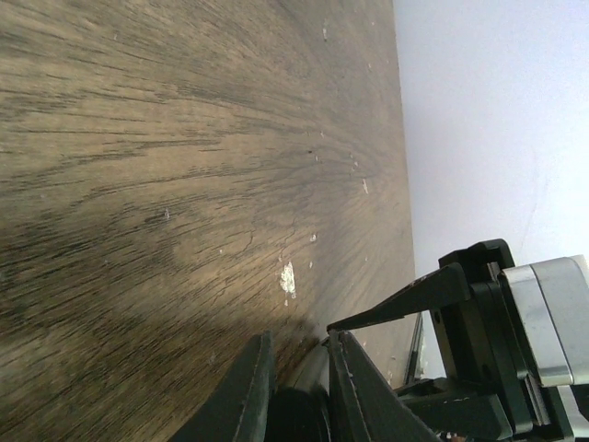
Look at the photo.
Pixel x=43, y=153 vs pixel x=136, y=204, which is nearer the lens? Pixel x=43, y=153 is nearer the lens.
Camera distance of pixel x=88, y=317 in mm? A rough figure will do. About 81 mm from the camera.
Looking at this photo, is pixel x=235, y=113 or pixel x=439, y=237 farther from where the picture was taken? The more distant is pixel x=439, y=237.
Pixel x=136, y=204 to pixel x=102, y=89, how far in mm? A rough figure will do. Roughly 29 mm.
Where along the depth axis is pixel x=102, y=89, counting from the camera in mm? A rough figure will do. It's 88 mm away.
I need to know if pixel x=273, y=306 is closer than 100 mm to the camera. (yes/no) No.
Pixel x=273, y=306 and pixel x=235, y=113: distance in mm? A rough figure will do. About 85 mm, straight-line.
